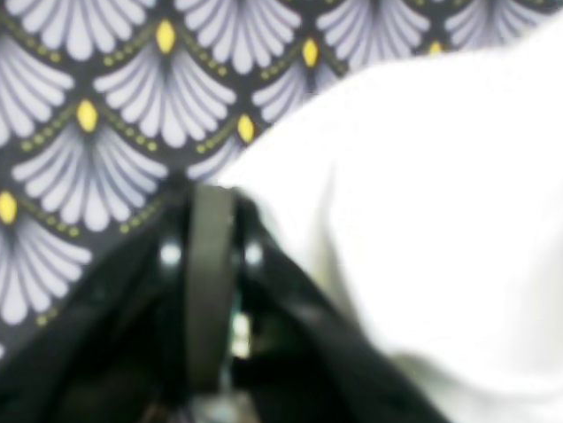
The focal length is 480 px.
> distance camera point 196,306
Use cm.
Roughly 10.1 centimetres.
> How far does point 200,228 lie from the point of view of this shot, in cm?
Roughly 10.4 centimetres.
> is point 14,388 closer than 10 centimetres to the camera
Yes.
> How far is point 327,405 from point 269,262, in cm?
Roughly 3.2 centimetres.
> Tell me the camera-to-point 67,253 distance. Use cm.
Roughly 13.2 centimetres.
